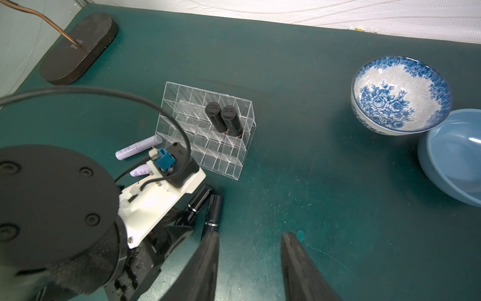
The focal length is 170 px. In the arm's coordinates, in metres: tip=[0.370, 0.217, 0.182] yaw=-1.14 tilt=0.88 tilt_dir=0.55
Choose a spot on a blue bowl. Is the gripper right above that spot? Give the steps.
Blue bowl: at (443, 147)
Going straight down, the gripper lands at: (262, 232)
Error right in the picture ~ 0.265 m
Error up in the picture ~ 0.106 m
Picture right, in the arm's axes = (cos(yaw), sin(yaw)) = (cos(-1.14), sin(-1.14)) = (0.418, -0.909)
Picture up, in the arm's axes = (-sin(yaw), cos(yaw)) = (0.909, 0.418)
Move = error right * picture right + error up * picture up = 0.265 * (0.418, -0.909) + 0.106 * (0.909, 0.418) = (0.207, -0.197) m
New position = tip + move = (0.370, 0.217) + (0.207, -0.197) = (0.577, 0.020) m
Distance to move = sqrt(0.207**2 + (-0.197)**2) = 0.286 m
Lined up (within 0.02 m)? 0.286 >= 0.02, so no
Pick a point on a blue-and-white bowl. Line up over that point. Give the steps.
Blue-and-white bowl: at (401, 96)
Going straight down, the gripper lands at: (262, 232)
Error right in the picture ~ 0.227 m
Error up in the picture ~ 0.185 m
Picture right, in the arm's axes = (cos(yaw), sin(yaw)) = (cos(-1.14), sin(-1.14)) = (0.418, -0.909)
Picture up, in the arm's axes = (-sin(yaw), cos(yaw)) = (0.909, 0.418)
Move = error right * picture right + error up * picture up = 0.227 * (0.418, -0.909) + 0.185 * (0.909, 0.418) = (0.263, -0.129) m
New position = tip + move = (0.370, 0.217) + (0.263, -0.129) = (0.633, 0.088) m
Distance to move = sqrt(0.263**2 + (-0.129)**2) = 0.293 m
Lined up before the move (within 0.02 m)? 0.293 >= 0.02, so no
